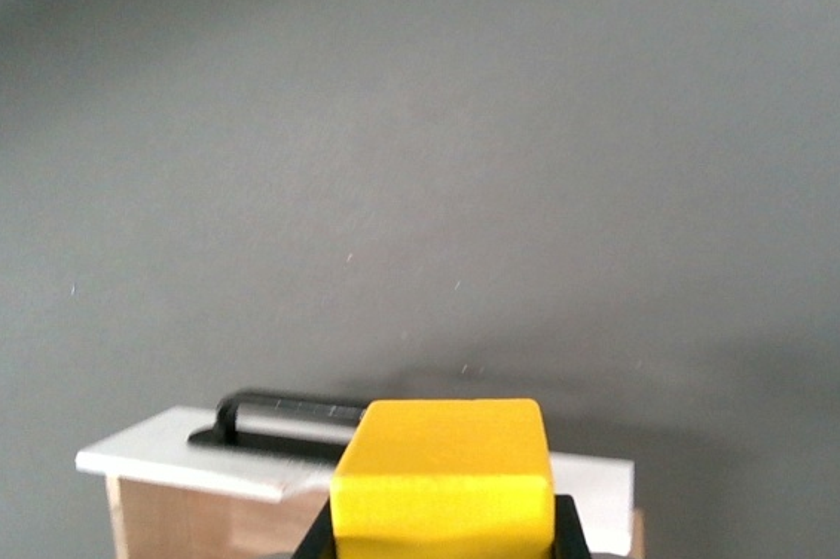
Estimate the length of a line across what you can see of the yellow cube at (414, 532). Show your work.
Actual span ≈ 4.9 cm
Edges: (333, 532), (553, 532)
Span in the image = 553 − 333 = 220 px
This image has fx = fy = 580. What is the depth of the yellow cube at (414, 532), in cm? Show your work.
Distance = focal length × actual span / span in the image = 580 × 4.9 / 220 = 12.9 cm
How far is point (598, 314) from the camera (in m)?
0.425
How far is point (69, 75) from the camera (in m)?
0.480
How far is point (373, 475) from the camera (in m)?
0.126
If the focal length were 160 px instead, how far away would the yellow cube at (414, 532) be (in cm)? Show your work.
Distance = focal length × actual span / span in the image = 160 × 4.9 / 220 = 3.6 cm
